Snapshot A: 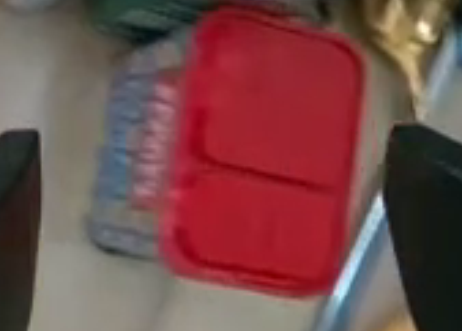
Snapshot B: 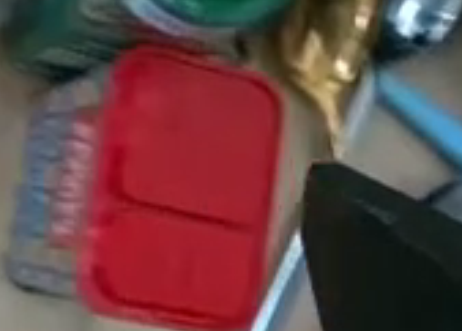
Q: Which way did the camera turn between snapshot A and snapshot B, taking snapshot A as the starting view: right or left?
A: right
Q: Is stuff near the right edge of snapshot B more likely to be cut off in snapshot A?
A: yes
